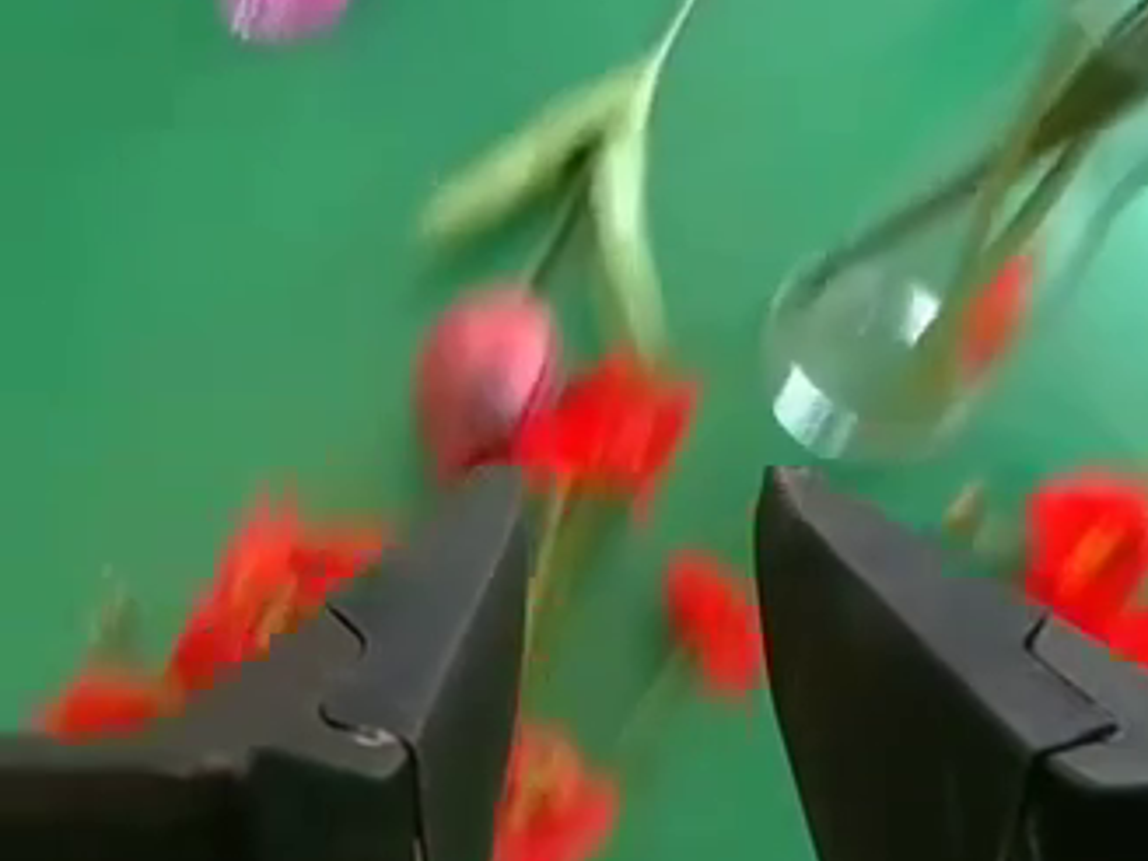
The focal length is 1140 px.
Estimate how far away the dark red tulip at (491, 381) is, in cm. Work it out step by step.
Physical size ≈ 3.5 cm
Edges: (418, 381), (554, 381)
Size in the image = 554 − 418 = 136 px
Depth = focal length × physical size ÷ size in the image = 1140 × 3.5 ÷ 136 = 29.3 cm
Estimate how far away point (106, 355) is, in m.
0.293
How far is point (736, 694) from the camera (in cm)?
27.1
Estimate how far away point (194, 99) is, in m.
0.333
